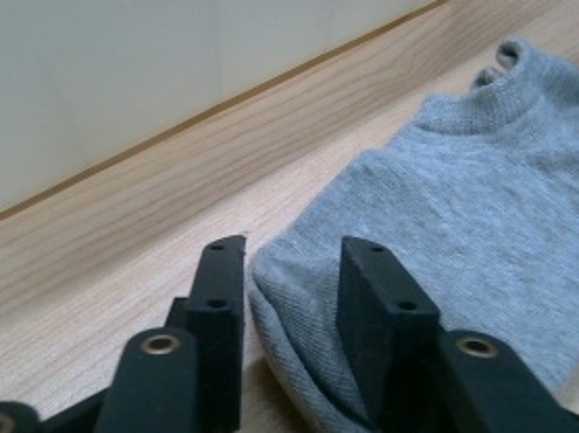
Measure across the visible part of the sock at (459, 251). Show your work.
Actual size ≈ 7.2 cm
Opposite edges: (366, 151), (571, 370)
Apparent size = √((571 - 366)² + (370 - 151)²) = 300 px
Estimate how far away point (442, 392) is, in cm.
6.5
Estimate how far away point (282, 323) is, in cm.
9.7
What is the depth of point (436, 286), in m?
0.102
